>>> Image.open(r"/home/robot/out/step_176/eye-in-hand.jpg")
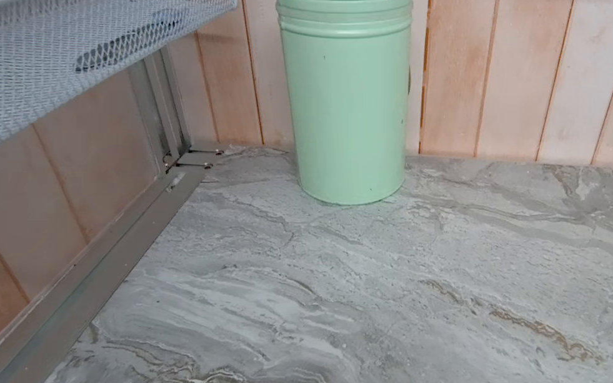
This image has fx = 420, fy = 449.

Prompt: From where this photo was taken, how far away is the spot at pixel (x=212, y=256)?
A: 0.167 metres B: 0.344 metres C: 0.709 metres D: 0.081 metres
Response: B

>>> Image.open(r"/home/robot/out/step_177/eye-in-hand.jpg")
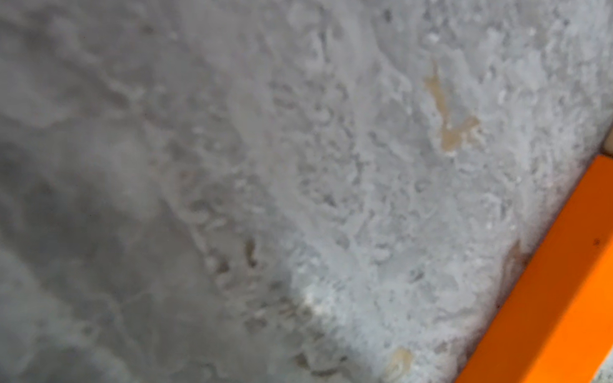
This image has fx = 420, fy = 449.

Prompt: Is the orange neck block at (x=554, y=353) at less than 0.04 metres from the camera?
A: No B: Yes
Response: A

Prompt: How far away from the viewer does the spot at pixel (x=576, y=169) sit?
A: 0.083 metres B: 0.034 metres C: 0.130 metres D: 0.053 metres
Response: A

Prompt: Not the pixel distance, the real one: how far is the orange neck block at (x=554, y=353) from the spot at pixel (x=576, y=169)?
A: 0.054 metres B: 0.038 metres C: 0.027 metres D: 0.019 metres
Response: B

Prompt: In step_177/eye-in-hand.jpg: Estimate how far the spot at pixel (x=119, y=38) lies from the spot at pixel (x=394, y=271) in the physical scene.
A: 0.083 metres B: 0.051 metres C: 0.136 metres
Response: B

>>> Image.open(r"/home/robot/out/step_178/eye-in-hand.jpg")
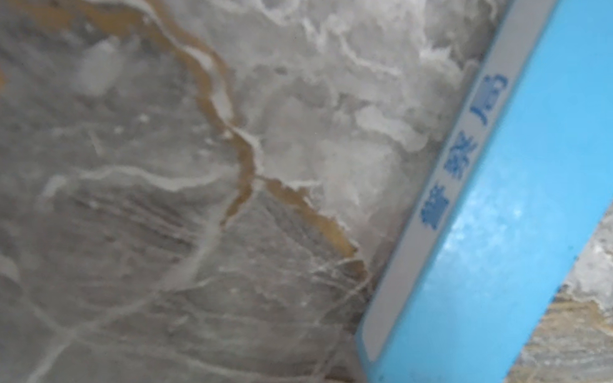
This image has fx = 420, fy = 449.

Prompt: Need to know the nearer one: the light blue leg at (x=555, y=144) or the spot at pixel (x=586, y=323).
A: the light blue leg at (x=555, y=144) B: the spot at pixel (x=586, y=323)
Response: A

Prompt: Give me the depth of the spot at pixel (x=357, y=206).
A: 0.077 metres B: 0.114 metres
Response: A

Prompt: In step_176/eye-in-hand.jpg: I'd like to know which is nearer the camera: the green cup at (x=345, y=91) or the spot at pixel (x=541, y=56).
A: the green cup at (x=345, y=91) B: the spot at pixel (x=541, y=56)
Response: A

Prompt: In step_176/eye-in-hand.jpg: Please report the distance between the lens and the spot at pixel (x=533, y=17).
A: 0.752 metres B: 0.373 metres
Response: B

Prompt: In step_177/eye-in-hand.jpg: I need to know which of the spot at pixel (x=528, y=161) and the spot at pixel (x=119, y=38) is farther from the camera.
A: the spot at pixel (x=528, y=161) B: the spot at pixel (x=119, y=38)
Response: A

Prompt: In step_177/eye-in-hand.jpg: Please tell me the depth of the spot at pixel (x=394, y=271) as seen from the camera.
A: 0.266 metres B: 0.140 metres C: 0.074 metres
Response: C

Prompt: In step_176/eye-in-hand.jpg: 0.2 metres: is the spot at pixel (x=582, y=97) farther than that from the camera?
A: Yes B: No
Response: A

